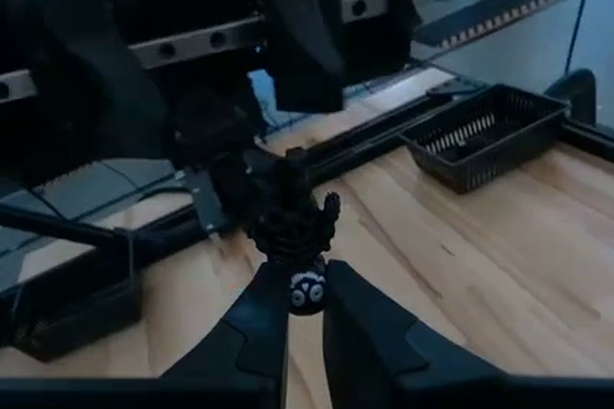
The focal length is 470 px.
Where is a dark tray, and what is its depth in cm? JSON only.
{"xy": [504, 120], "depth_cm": 59.9}
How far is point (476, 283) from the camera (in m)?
0.430
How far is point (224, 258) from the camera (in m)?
0.586
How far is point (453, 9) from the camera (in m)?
3.530
